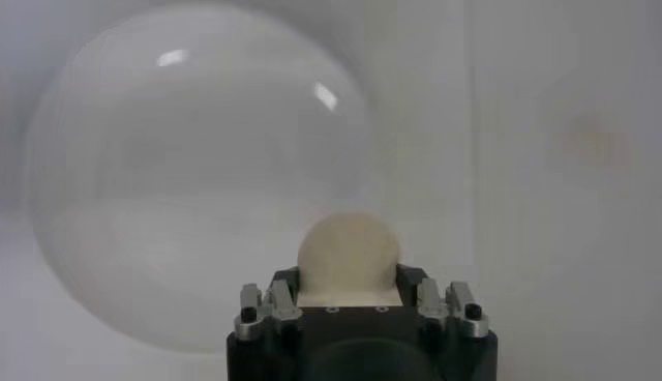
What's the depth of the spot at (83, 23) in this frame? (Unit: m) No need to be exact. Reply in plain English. The depth is 0.28 m.
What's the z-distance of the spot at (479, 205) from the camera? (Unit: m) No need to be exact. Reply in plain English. It's roughly 0.46 m from the lens.
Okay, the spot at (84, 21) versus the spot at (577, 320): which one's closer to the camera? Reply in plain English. That's the spot at (84, 21).
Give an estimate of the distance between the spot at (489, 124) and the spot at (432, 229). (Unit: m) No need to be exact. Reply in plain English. Around 0.15 m.
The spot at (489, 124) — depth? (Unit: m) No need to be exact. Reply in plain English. It's about 0.43 m away.
